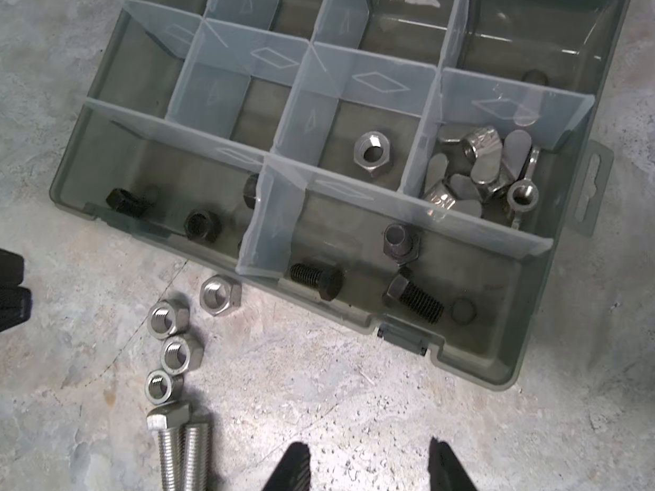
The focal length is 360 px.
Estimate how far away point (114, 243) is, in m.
0.28
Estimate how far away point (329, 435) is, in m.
0.22
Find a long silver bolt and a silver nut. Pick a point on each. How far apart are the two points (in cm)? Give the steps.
Long silver bolt: pixel (167, 419), depth ≈ 22.1 cm
Silver nut: pixel (220, 290), depth ≈ 24.7 cm
Difference across the image ≈ 7.6 cm
Depth difference = 24.7 − 22.1 = 2.6 cm
Straight-line distance = √(difference across the image² + depth difference²) = √(7.6² + 2.6²) = 8.0 cm
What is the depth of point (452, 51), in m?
0.20
